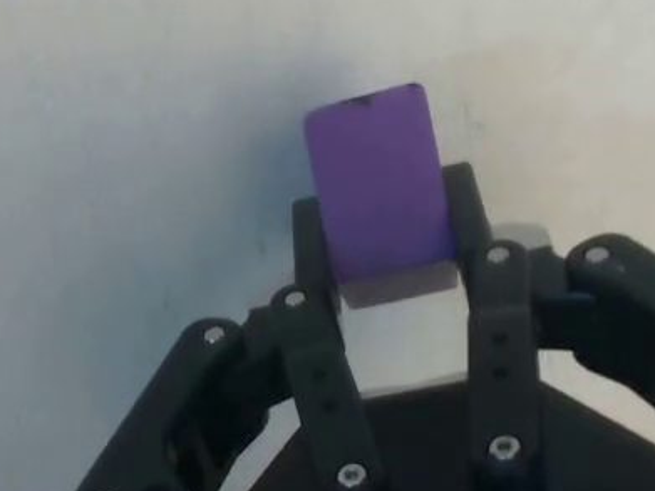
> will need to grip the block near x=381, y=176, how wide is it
approximately 2.4 cm
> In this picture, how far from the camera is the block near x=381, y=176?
approximately 20.5 cm
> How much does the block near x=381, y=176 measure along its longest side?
approximately 4.1 cm
